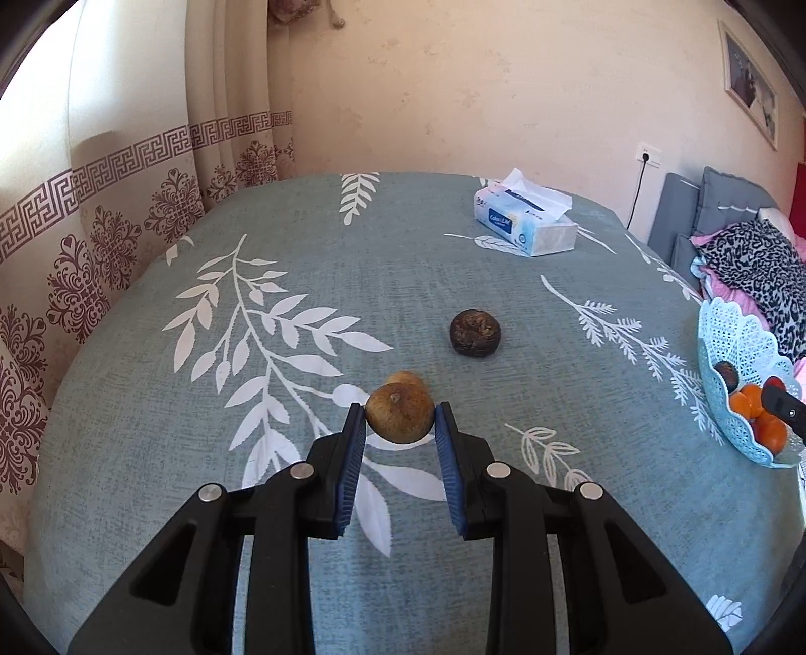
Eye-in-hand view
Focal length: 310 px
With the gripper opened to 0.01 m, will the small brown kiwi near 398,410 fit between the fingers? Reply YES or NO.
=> NO
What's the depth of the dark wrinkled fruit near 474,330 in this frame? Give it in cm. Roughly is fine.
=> 22 cm
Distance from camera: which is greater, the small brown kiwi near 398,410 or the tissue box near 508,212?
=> The tissue box
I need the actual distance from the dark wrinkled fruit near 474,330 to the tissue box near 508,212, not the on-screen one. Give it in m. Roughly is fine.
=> 0.21 m
